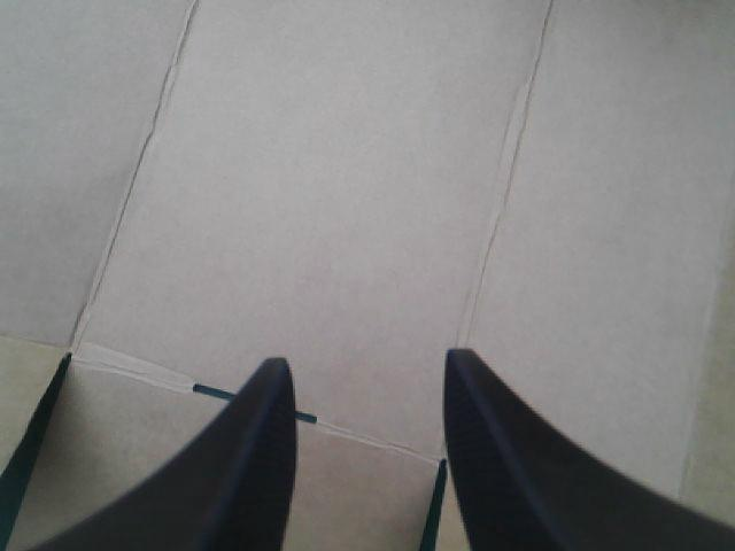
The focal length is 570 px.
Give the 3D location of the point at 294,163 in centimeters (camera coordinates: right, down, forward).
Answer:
(-3.5, -4.2, 28.7)

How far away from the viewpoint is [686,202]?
0.280 meters

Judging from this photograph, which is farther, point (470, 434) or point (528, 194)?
point (528, 194)

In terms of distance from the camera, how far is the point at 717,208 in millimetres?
279

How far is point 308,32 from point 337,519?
0.240m

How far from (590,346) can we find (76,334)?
0.245 metres

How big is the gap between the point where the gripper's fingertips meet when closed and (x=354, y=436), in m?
0.157

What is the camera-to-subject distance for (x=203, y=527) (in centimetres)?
6.3

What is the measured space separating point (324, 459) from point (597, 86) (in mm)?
228

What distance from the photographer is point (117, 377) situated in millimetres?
272

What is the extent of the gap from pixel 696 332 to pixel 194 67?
0.915 ft

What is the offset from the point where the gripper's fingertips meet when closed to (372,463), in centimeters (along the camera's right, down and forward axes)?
(0.3, 6.9, 14.4)

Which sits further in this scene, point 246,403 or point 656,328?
point 656,328

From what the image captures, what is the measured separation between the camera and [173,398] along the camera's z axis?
270 millimetres

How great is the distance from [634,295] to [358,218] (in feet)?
0.450

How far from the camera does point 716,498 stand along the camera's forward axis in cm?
25.8

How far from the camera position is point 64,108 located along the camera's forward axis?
29.3cm

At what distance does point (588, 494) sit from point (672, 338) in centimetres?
23.5

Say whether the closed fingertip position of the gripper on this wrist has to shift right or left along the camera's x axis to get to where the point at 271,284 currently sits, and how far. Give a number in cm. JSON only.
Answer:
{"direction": "left", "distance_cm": 4.6}

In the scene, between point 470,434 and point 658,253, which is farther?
point 658,253

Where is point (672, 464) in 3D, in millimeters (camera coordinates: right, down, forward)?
(141, 99, 261)

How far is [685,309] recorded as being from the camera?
272mm

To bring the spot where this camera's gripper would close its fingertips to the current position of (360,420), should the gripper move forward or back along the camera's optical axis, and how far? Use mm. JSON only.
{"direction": "forward", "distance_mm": 147}

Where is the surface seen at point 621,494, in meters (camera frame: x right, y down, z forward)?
(0.030, 0.029, 0.067)

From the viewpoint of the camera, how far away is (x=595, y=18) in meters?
0.297
